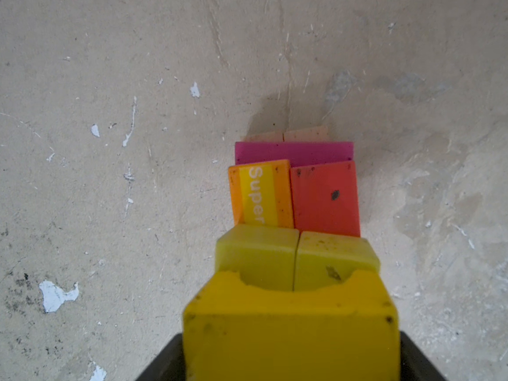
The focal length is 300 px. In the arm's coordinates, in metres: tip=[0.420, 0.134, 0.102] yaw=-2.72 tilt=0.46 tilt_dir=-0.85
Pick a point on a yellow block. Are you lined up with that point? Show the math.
Yellow block: pixel (330, 255)
Where the gripper would land: (283, 351)
Error right in the picture ≈ 0.015 m
Error up in the picture ≈ 0.025 m
Picture right, in the arm's axes = (cos(yaw), sin(yaw)) = (cos(-2.72), sin(-2.72)) = (-0.912, -0.409)
Picture up, in the arm's axes = (-sin(yaw), cos(yaw)) = (0.409, -0.912)
Move = error right × picture right + error up × picture up = 0.015 × (-0.912, -0.409) + 0.025 × (0.409, -0.912) = (-0.003, -0.029) m
Target = tip + move = (0.420, 0.134) + (-0.003, -0.029) = (0.417, 0.105) m
Distance to move = √((-0.003)² + (-0.029)²) = 0.029 m
Lined up (within 0.02 m)? 0.029 ≥ 0.02, so no
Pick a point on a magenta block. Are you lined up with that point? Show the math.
Magenta block: pixel (306, 154)
Where the gripper would land: (283, 351)
Error right in the picture ≈ 0.004 m
Error up in the picture ≈ 0.061 m
Picture right, in the arm's axes = (cos(yaw), sin(yaw)) = (cos(-2.72), sin(-2.72)) = (-0.912, -0.409)
Picture up, in the arm's axes = (-sin(yaw), cos(yaw)) = (0.409, -0.912)
Move = error right × picture right + error up × picture up = 0.004 × (-0.912, -0.409) + 0.061 × (0.409, -0.912) = (0.021, -0.057) m
Target = tip + move = (0.420, 0.134) + (0.021, -0.057) = (0.441, 0.077) m
Distance to move = √(0.021² + (-0.057)²) = 0.061 m
Lined up (within 0.02 m)? 0.061 ≥ 0.02, so no
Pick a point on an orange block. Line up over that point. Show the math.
Orange block: pixel (259, 183)
Where the gripper would land: (283, 351)
Error right in the picture ≈ -0.017 m
Error up in the picture ≈ 0.048 m
Picture right, in the arm's axes = (cos(yaw), sin(yaw)) = (cos(-2.72), sin(-2.72)) = (-0.912, -0.409)
Picture up, in the arm's axes = (-sin(yaw), cos(yaw)) = (0.409, -0.912)
Move = error right × picture right + error up × picture up = -0.017 × (-0.912, -0.409) + 0.048 × (0.409, -0.912) = (0.035, -0.037) m
Target = tip + move = (0.420, 0.134) + (0.035, -0.037) = (0.455, 0.097) m
Distance to move = √(0.035² + (-0.037)²) = 0.051 m
Lined up before moving (within 0.02 m)? 0.051 ≥ 0.02, so no
